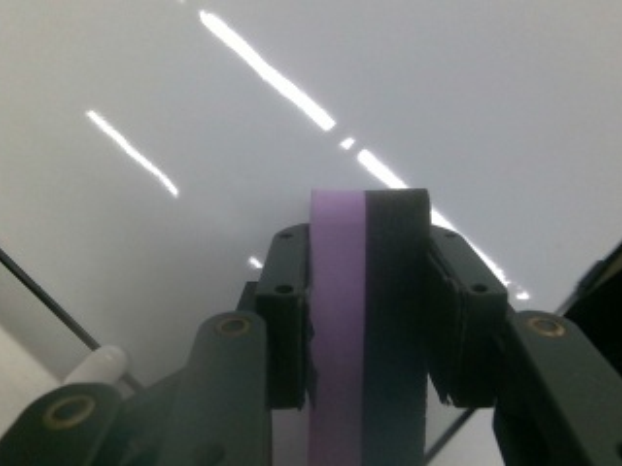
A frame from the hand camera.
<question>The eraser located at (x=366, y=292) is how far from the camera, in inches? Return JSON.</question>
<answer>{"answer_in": 3.3}</answer>
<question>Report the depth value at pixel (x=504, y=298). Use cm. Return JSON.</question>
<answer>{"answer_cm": 6.9}</answer>
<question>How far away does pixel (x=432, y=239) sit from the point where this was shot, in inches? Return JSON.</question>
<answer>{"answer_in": 3.6}</answer>
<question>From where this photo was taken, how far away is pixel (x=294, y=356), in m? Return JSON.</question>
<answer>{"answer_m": 0.073}</answer>
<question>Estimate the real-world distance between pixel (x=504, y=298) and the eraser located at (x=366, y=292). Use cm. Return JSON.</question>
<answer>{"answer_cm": 2.6}</answer>
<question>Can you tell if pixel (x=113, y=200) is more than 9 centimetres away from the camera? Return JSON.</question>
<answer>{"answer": true}</answer>
